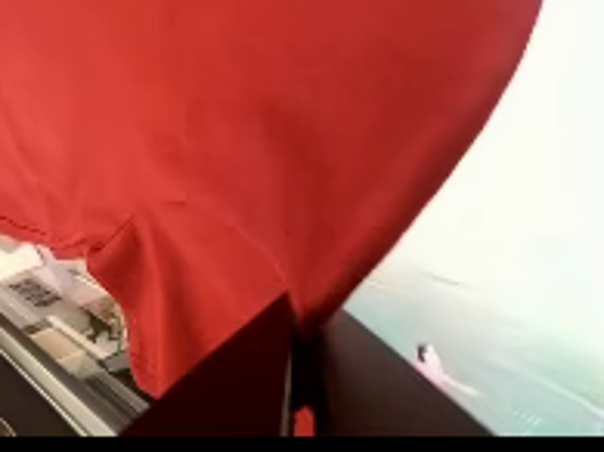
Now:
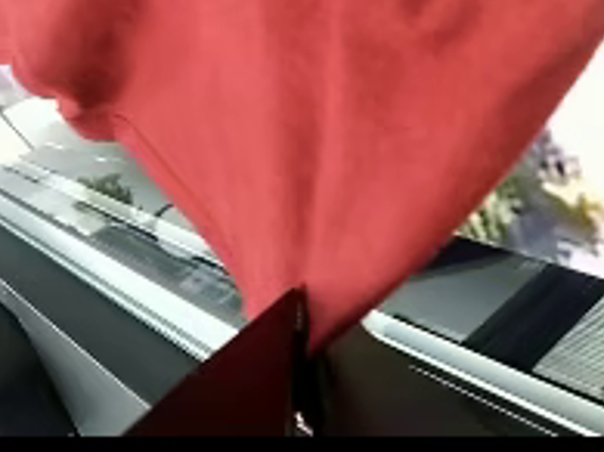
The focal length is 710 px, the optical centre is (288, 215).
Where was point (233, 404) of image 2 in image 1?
on the gripper
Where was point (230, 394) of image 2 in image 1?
on the gripper
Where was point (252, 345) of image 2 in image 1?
on the gripper
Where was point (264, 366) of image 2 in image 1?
on the gripper
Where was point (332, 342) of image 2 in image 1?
on the gripper
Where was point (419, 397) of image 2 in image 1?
on the gripper
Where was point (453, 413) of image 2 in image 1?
on the gripper
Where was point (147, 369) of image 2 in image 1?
out of view
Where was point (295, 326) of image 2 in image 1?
on the gripper
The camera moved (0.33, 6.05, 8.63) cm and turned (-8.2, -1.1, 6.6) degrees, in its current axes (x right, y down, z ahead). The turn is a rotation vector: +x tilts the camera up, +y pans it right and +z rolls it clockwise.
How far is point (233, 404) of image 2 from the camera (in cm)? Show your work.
Match in image 1: it moves with the camera, so can't triangulate
Estimated depth ≈ 10.7 cm
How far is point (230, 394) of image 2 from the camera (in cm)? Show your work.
Match in image 1: it moves with the camera, so can't triangulate
Estimated depth ≈ 11.1 cm
